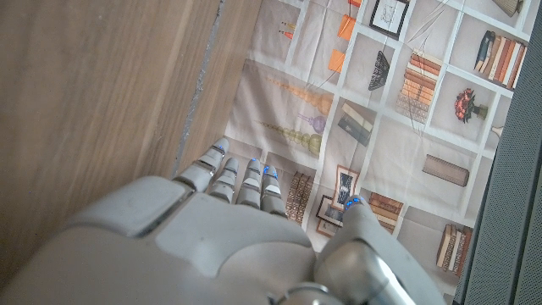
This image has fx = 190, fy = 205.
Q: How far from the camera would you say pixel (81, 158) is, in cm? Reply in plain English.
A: Pixel (81, 158) is at a depth of 11.8 cm.
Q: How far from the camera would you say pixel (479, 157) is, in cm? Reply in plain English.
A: Pixel (479, 157) is at a depth of 59.1 cm.
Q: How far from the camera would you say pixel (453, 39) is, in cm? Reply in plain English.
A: Pixel (453, 39) is at a depth of 57.2 cm.
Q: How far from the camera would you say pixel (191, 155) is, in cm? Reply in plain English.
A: Pixel (191, 155) is at a depth of 31.0 cm.
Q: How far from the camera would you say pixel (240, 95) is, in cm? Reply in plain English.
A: Pixel (240, 95) is at a depth of 52.6 cm.
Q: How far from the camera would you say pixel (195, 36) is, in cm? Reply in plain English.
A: Pixel (195, 36) is at a depth of 21.7 cm.
